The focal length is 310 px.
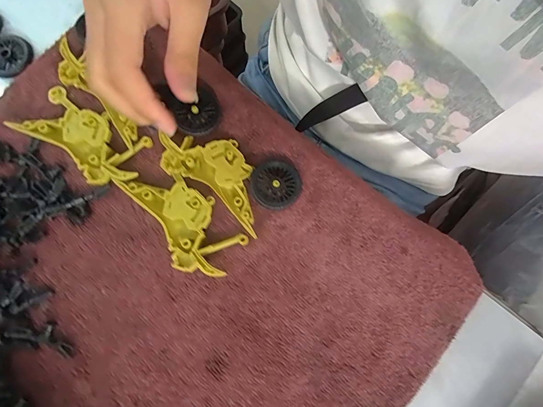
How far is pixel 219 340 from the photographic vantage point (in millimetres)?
220

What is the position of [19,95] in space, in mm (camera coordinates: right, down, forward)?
(-206, -88, 255)

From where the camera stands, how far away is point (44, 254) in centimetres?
23.2

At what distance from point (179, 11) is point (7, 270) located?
0.220 m

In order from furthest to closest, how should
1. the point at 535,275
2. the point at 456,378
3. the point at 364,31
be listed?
the point at 535,275 > the point at 364,31 > the point at 456,378

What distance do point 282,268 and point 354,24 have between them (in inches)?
7.78

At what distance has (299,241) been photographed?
0.234 m

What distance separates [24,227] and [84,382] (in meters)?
0.121

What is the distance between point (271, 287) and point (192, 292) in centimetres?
5.9

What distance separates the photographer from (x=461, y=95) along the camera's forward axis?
0.249m

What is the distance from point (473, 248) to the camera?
1.327 ft

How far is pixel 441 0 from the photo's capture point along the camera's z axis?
0.206 metres

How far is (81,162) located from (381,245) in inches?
9.26

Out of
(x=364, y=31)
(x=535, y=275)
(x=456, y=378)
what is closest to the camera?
(x=456, y=378)

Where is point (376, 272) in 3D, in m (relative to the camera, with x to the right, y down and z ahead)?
(0.078, 0.052, 0.228)

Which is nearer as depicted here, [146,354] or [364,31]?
[146,354]

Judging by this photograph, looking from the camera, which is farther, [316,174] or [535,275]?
[535,275]

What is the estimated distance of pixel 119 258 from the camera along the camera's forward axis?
0.229 meters

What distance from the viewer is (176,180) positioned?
232mm

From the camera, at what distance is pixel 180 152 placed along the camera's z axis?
0.235 metres

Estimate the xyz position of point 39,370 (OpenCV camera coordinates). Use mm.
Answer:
(-165, 119, 216)

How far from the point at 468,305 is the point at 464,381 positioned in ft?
0.174
